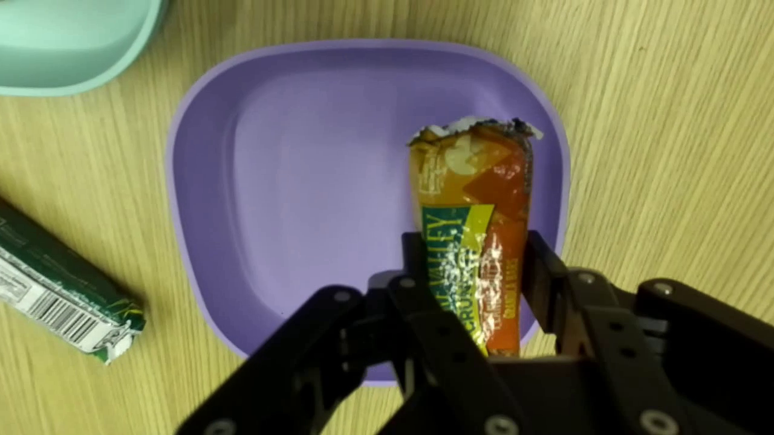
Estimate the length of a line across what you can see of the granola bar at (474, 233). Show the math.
Actual span ~ 3.8 cm
Endpoints: (420, 228), (525, 239)
Span in the image = sqrt((525 - 420)**2 + (239 - 228)**2) = 106 px
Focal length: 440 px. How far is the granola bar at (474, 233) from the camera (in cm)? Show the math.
Depth = focal length * actual span / span in the image = 440 * 3.8 / 106 = 15.8 cm
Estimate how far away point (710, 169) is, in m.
0.226
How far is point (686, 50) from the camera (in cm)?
20.3
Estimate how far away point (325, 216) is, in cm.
24.8
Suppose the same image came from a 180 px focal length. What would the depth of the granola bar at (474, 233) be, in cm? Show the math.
Depth = focal length * actual span / span in the image = 180 * 3.8 / 106 = 6.5 cm
